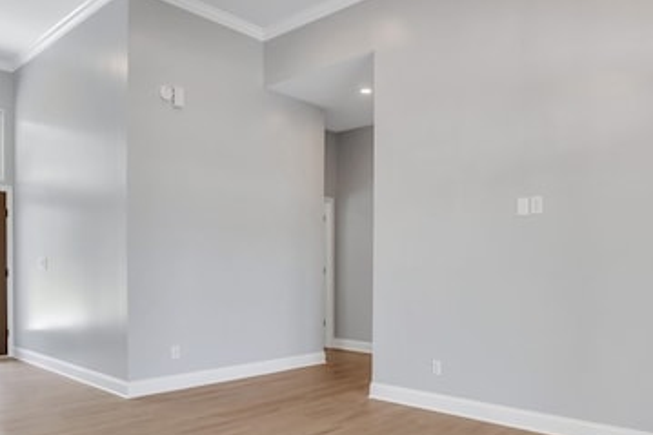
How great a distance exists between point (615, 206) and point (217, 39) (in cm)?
410

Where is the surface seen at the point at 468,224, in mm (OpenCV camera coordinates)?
(1130, 72, 4136)

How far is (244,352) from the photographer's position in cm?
546

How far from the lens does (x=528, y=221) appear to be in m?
3.80

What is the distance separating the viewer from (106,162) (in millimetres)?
5088

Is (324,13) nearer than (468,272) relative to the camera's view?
No

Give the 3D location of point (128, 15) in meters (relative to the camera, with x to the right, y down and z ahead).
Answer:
(-1.79, -1.79, 4.92)

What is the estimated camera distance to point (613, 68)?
352 cm

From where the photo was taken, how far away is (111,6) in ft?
16.9

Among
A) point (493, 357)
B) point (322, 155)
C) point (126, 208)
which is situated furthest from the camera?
point (322, 155)

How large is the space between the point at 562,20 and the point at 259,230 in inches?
136

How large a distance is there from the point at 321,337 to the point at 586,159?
12.6 feet

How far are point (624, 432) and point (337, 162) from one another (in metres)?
5.45

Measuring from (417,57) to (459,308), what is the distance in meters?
2.16

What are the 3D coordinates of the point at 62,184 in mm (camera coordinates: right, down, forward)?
(-2897, -335, 5830)

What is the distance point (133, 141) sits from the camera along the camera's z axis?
191 inches

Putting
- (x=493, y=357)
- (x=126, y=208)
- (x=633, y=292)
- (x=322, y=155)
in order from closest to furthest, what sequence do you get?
(x=633, y=292) < (x=493, y=357) < (x=126, y=208) < (x=322, y=155)

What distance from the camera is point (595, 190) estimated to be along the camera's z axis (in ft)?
11.5

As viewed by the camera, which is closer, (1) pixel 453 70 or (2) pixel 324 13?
(1) pixel 453 70

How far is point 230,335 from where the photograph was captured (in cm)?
535

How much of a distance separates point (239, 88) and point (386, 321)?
2.94m

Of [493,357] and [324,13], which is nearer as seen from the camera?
[493,357]

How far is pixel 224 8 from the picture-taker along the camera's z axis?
547 cm
